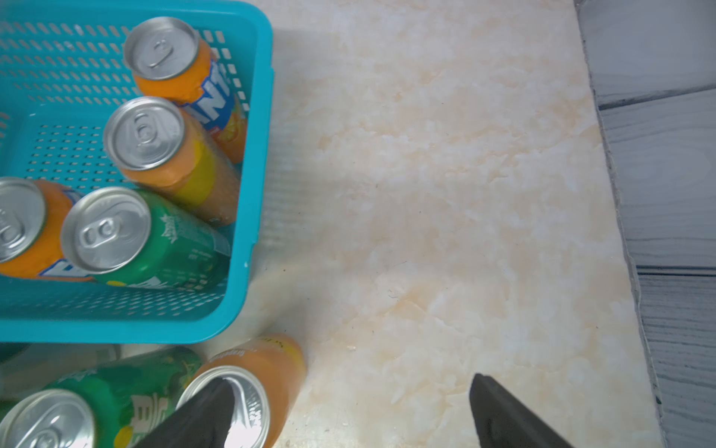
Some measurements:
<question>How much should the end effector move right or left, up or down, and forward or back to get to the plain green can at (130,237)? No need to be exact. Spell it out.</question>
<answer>left by one hundred forty-five millimetres, then up by sixteen millimetres, then forward by eighty millimetres</answer>
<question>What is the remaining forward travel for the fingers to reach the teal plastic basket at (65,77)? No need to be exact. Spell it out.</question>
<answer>two hundred forty-eight millimetres</answer>
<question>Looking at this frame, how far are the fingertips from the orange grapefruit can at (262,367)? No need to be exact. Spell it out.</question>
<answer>eighty-eight millimetres</answer>
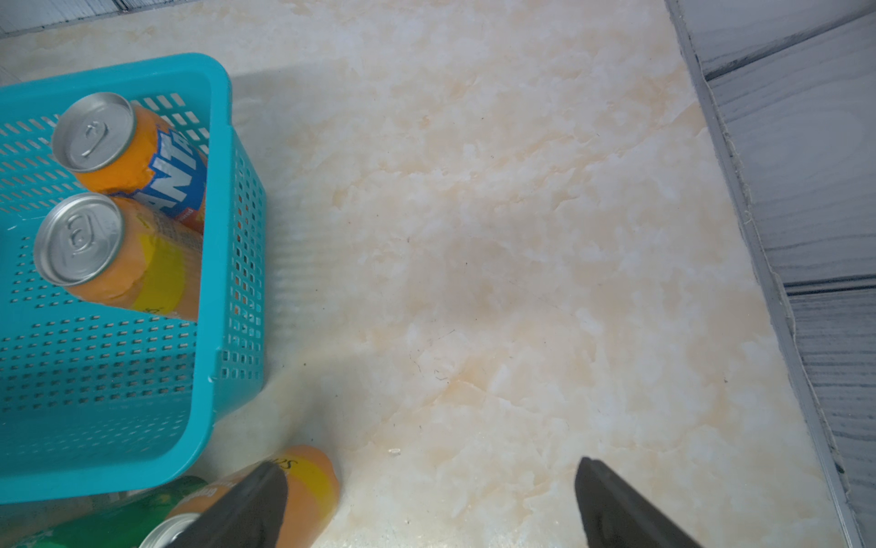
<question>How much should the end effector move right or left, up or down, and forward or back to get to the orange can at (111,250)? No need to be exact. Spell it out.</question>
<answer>left by one hundred eighty-six millimetres, then up by twenty-nine millimetres, then forward by one hundred three millimetres</answer>
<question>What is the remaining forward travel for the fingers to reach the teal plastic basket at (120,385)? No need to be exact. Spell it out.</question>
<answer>one hundred forty-nine millimetres</answer>
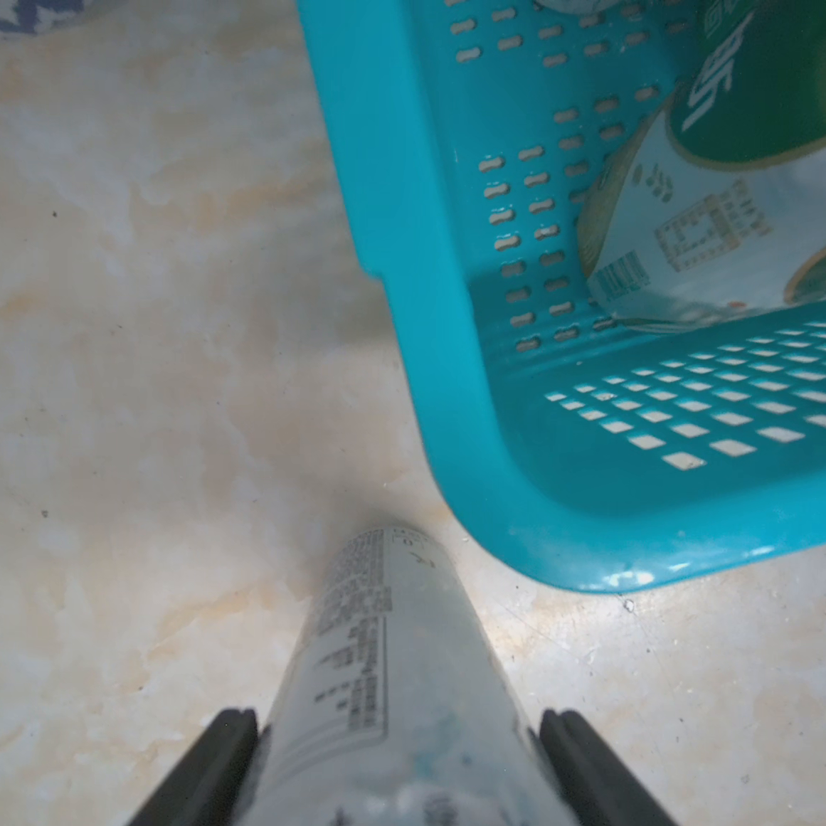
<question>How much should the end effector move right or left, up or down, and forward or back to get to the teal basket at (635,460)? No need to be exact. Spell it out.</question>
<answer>right by fifty-six millimetres, then up by thirty-eight millimetres, then forward by thirty-three millimetres</answer>
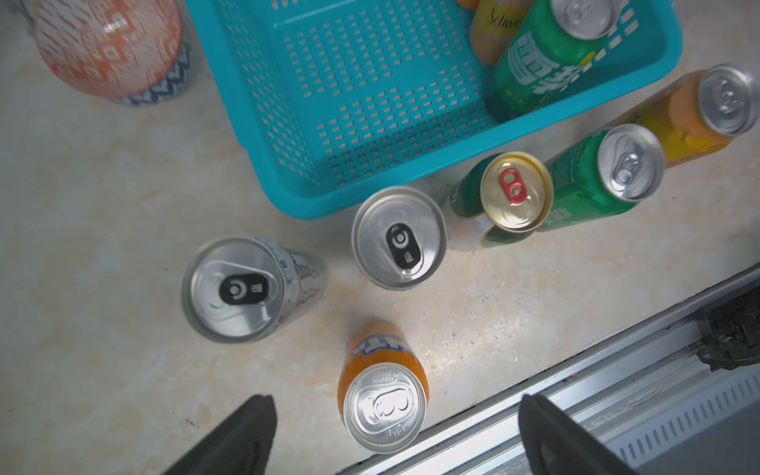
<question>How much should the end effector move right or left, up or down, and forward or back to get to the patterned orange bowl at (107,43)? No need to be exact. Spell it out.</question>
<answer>left by two hundred sixteen millimetres, then up by one hundred twenty-nine millimetres, then forward by one hundred eighty-seven millimetres</answer>
